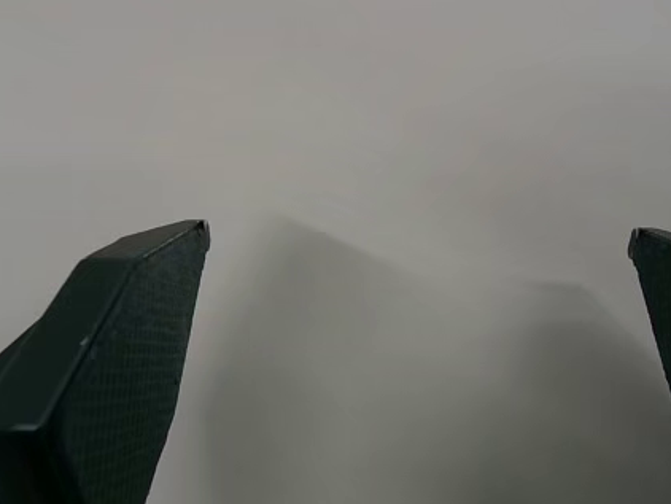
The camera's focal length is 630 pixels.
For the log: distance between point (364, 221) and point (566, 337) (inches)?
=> 1.8 inches
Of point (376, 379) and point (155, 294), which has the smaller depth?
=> point (155, 294)
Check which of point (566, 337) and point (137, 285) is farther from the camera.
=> point (566, 337)
